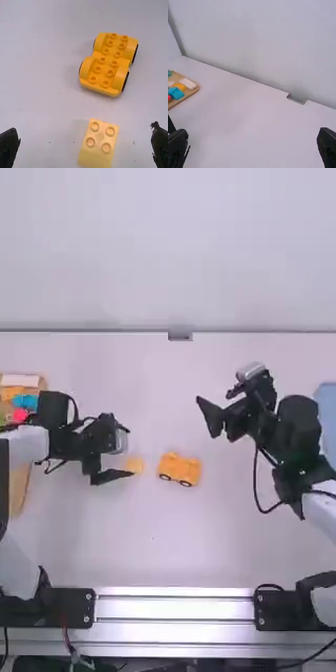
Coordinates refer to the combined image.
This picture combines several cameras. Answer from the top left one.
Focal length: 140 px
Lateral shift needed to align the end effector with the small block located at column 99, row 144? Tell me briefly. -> From here, 14 mm right.
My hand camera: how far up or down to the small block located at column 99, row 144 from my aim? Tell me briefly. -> Approximately 33 mm down.
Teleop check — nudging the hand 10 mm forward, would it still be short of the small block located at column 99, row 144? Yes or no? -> Yes.
